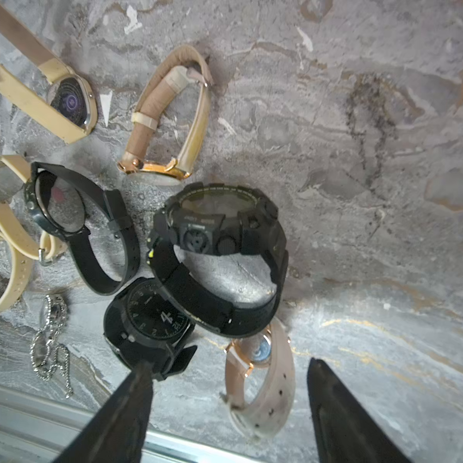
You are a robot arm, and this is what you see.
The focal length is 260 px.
(1) If the round-dial watch located at (149, 330) were pushed to the left in the image, would it end up nearer the photo's centre?
Solution: no
(2) Reading the photo row by row from the bottom, which of the tan-strapped watch located at (174, 76) or the round-dial watch located at (149, 330) would you reach first?
Solution: the round-dial watch
(3) If the photo were flipped upside down, which of the round-dial watch located at (149, 330) or the tan-strapped watch located at (174, 76) would end up nearer the top edge?
Solution: the round-dial watch
